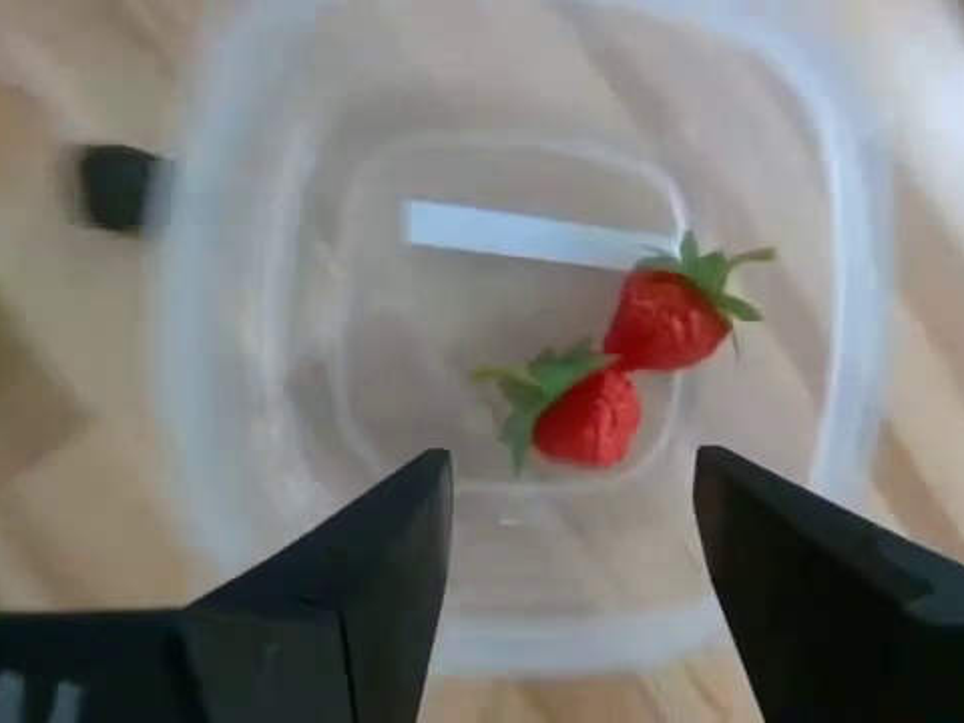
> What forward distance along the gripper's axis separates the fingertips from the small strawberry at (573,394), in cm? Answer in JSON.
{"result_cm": 7}
